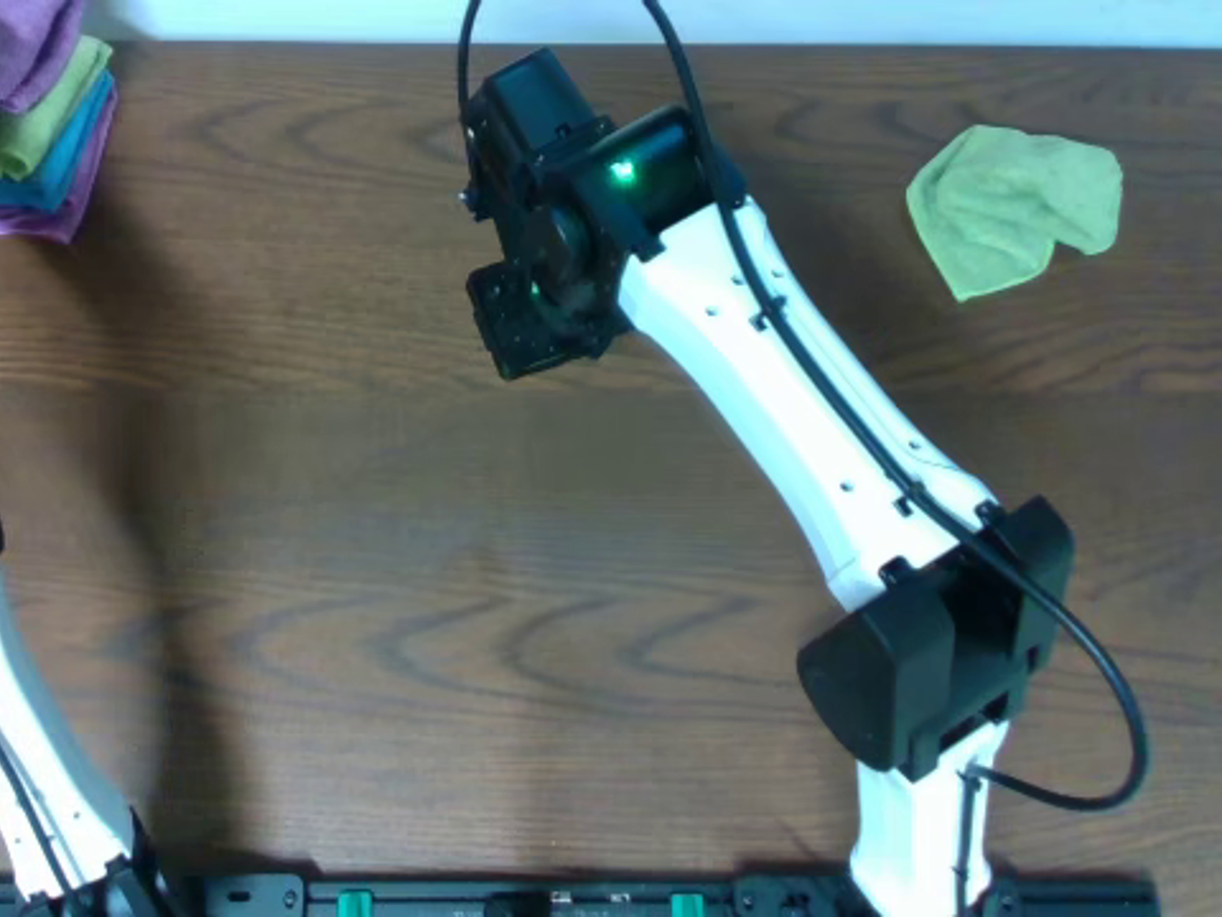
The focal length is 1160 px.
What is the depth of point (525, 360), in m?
0.679
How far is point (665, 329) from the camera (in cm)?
52.1
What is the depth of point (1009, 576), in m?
0.494
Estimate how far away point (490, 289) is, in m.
0.683
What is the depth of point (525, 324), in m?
0.683
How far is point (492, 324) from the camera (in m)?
0.679
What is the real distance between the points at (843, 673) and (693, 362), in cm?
14.9
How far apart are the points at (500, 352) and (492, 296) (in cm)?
3.4
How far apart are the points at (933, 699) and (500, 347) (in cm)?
31.5
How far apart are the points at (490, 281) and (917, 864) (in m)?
0.394
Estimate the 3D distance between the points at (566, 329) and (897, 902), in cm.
37.1
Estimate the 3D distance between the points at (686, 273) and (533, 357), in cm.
19.5
